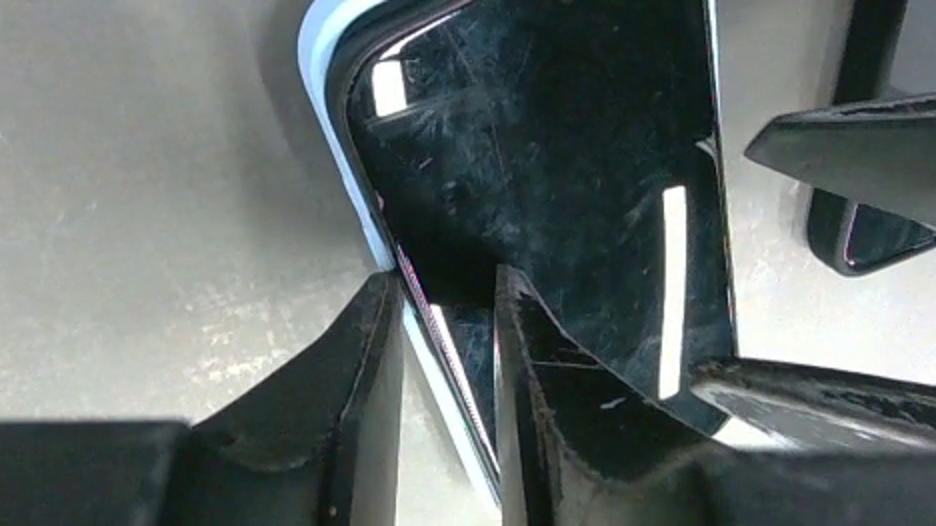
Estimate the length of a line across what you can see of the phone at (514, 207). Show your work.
Real span: about 7.2 cm
Edges: (378, 260), (716, 129)
Span in the image = sqrt((716 - 378)^2 + (260 - 129)^2) = 362 px
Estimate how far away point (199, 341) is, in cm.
15.0
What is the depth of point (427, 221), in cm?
13.6
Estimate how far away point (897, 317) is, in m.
0.26
